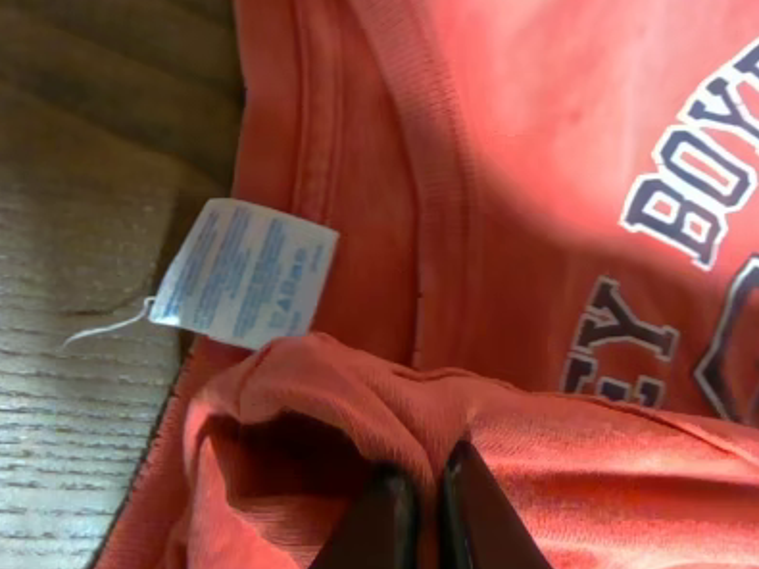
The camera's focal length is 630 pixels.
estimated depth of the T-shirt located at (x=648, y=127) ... 19.7 cm
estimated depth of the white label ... 14.8 cm
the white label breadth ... 3.4 cm
